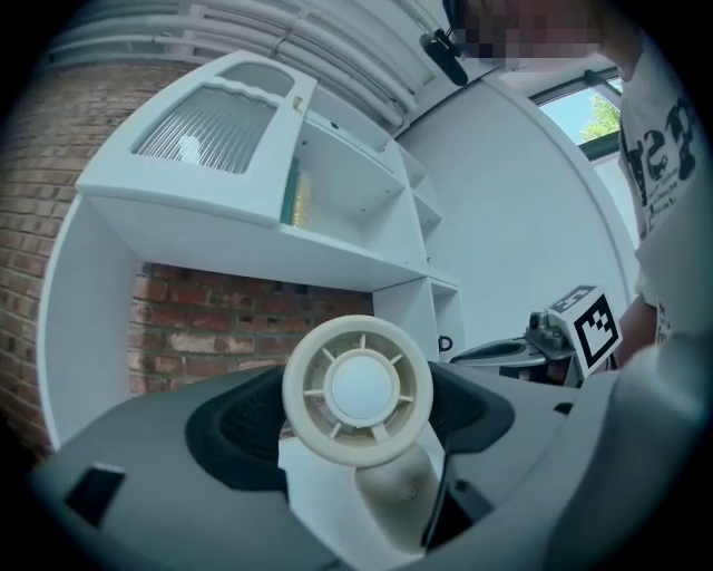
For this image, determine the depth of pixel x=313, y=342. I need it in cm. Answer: 7 cm.
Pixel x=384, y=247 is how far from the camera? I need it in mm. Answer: 606 mm.
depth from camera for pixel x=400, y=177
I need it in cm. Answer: 56 cm.
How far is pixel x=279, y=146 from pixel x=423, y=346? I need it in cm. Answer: 57 cm.
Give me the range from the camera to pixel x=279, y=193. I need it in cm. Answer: 21 cm.
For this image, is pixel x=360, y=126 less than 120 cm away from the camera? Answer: Yes.
